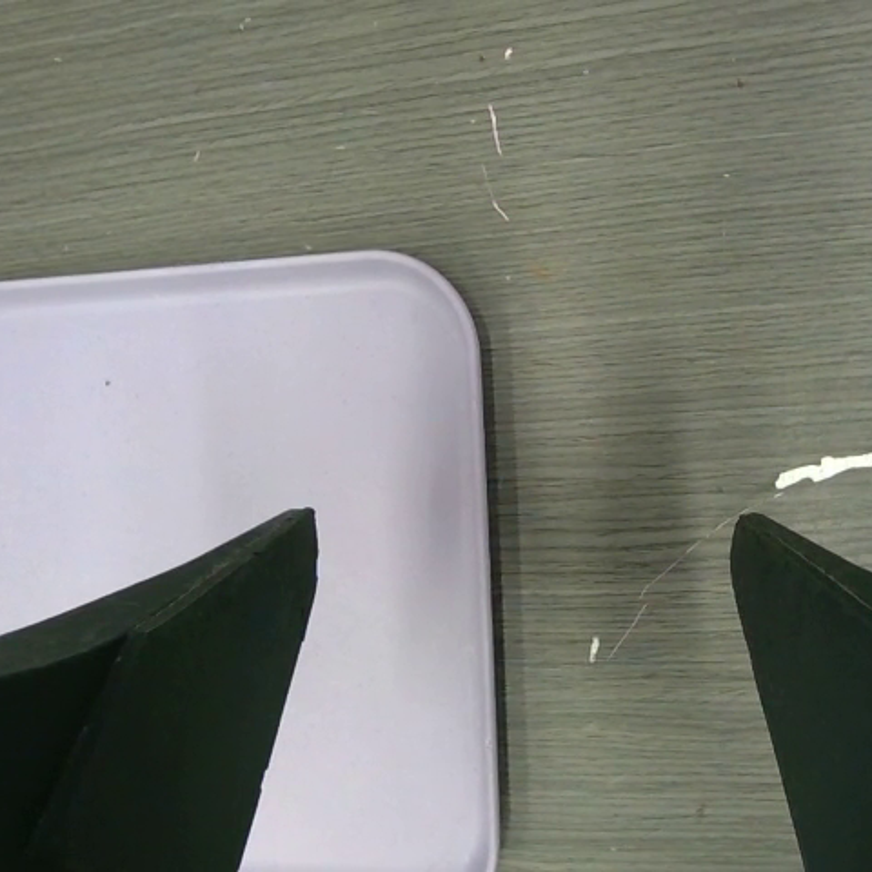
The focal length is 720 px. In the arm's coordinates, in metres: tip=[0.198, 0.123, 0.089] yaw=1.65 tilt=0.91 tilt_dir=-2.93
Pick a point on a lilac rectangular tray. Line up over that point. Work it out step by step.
Lilac rectangular tray: pixel (148, 413)
Spot straight below the gripper: (567, 505)
Error right in the picture: about -0.146 m
Error up in the picture: about 0.031 m
Picture right, in the arm's axes = (cos(yaw), sin(yaw)) = (cos(1.65), sin(1.65)) = (-0.079, 0.997)
Picture up, in the arm's axes = (-sin(yaw), cos(yaw)) = (-0.997, -0.079)
Move = error right * picture right + error up * picture up = -0.146 * (-0.079, 0.997) + 0.031 * (-0.997, -0.079) = (-0.019, -0.148) m
Target = tip + move = (0.198, 0.123) + (-0.019, -0.148) = (0.179, -0.025) m
Distance to move = sqrt((-0.019)^2 + (-0.148)^2) = 0.149 m
Lined up before moving (within 0.02 m)? 0.149 >= 0.02, so no
